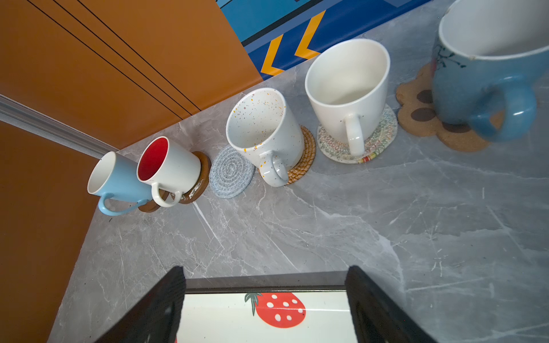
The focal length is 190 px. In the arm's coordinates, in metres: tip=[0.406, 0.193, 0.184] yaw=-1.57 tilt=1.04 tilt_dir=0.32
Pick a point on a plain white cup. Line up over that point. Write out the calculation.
Plain white cup: at (347, 89)
Where the gripper would land: (335, 275)
Error right in the picture: about 0.061 m
Error up in the picture: about 0.199 m
Picture right, in the arm's axes = (cos(yaw), sin(yaw)) = (cos(-1.57), sin(-1.57)) = (0.001, -1.000)
Picture up, in the arm's axes = (-sin(yaw), cos(yaw)) = (1.000, 0.001)
Move = error right * picture right + error up * picture up = 0.061 * (0.001, -1.000) + 0.199 * (1.000, 0.001) = (0.199, -0.061) m
New position = tip + move = (0.406, 0.193) + (0.199, -0.061) = (0.605, 0.132) m
Distance to move = sqrt(0.199^2 + (-0.061)^2) = 0.208 m
Already lined up (within 0.02 m)? 0.208 >= 0.02, so no
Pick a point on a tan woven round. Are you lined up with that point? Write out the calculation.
Tan woven round: at (306, 154)
Where the gripper would land: (335, 275)
Error right in the picture: about -0.017 m
Error up in the picture: about 0.157 m
Picture right, in the arm's axes = (cos(yaw), sin(yaw)) = (cos(-1.57), sin(-1.57)) = (0.001, -1.000)
Picture up, in the arm's axes = (-sin(yaw), cos(yaw)) = (1.000, 0.001)
Move = error right * picture right + error up * picture up = -0.017 * (0.001, -1.000) + 0.157 * (1.000, 0.001) = (0.157, 0.017) m
New position = tip + move = (0.406, 0.193) + (0.157, 0.017) = (0.563, 0.210) m
Distance to move = sqrt(0.157^2 + 0.017^2) = 0.158 m
Lined up (within 0.02 m)? 0.158 >= 0.02, so no
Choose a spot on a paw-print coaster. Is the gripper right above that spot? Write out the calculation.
Paw-print coaster: at (416, 101)
Where the gripper would land: (335, 275)
Error right in the picture: about 0.138 m
Error up in the picture: about 0.189 m
Picture right, in the arm's axes = (cos(yaw), sin(yaw)) = (cos(-1.57), sin(-1.57)) = (0.001, -1.000)
Picture up, in the arm's axes = (-sin(yaw), cos(yaw)) = (1.000, 0.001)
Move = error right * picture right + error up * picture up = 0.138 * (0.001, -1.000) + 0.189 * (1.000, 0.001) = (0.189, -0.138) m
New position = tip + move = (0.406, 0.193) + (0.189, -0.138) = (0.595, 0.055) m
Distance to move = sqrt(0.189^2 + (-0.138)^2) = 0.234 m
Lined up (within 0.02 m)? 0.234 >= 0.02, so no
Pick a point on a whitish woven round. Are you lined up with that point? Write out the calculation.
Whitish woven round: at (383, 131)
Where the gripper would land: (335, 275)
Error right in the picture: about 0.091 m
Error up in the picture: about 0.159 m
Picture right, in the arm's axes = (cos(yaw), sin(yaw)) = (cos(-1.57), sin(-1.57)) = (0.001, -1.000)
Picture up, in the arm's axes = (-sin(yaw), cos(yaw)) = (1.000, 0.001)
Move = error right * picture right + error up * picture up = 0.091 * (0.001, -1.000) + 0.159 * (1.000, 0.001) = (0.159, -0.091) m
New position = tip + move = (0.406, 0.193) + (0.159, -0.091) = (0.565, 0.102) m
Distance to move = sqrt(0.159^2 + (-0.091)^2) = 0.183 m
Lined up (within 0.02 m)? 0.183 >= 0.02, so no
